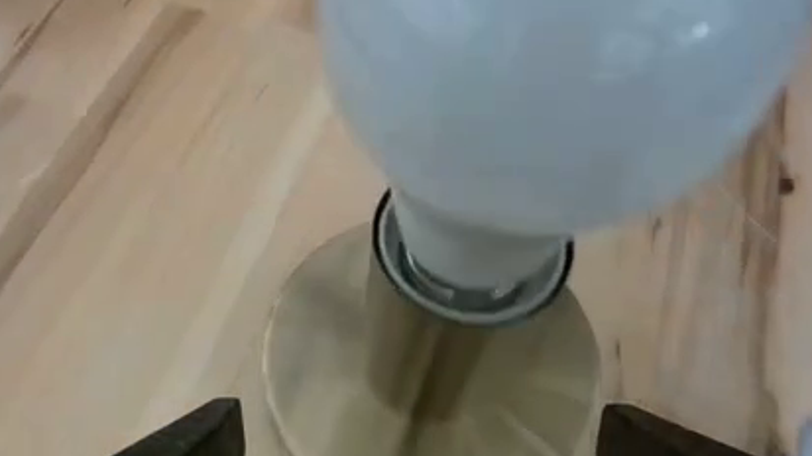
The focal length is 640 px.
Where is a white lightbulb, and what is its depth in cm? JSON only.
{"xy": [555, 85], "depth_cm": 6.5}
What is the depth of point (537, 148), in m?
0.070
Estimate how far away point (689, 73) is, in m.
0.065
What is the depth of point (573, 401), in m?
0.193
